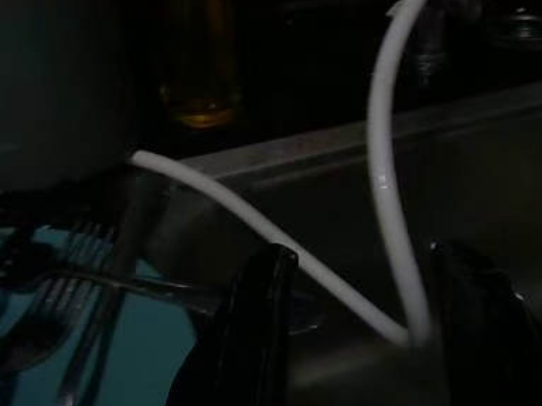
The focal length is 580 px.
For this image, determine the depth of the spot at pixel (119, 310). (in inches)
9.0
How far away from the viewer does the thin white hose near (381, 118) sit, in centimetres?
27.8
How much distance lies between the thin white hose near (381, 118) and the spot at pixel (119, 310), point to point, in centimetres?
14.8
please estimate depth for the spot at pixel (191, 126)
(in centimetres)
41.5
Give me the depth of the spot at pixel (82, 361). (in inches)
8.3
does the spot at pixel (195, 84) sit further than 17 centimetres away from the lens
Yes
